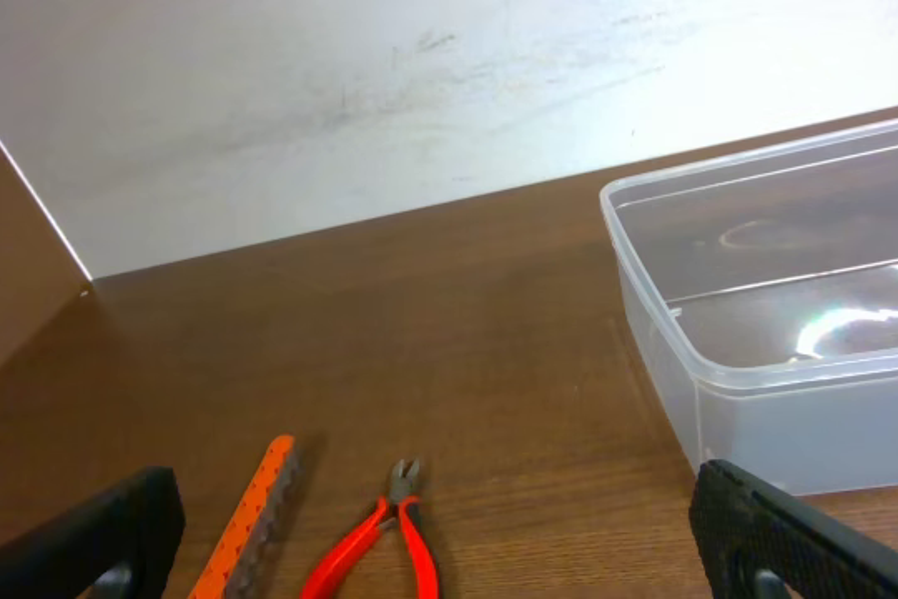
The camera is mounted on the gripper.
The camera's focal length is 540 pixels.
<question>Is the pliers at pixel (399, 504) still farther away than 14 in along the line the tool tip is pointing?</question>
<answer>No.</answer>
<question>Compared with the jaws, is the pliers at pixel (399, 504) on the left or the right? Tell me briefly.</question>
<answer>The pliers at pixel (399, 504) lies to the gripper's left.</answer>
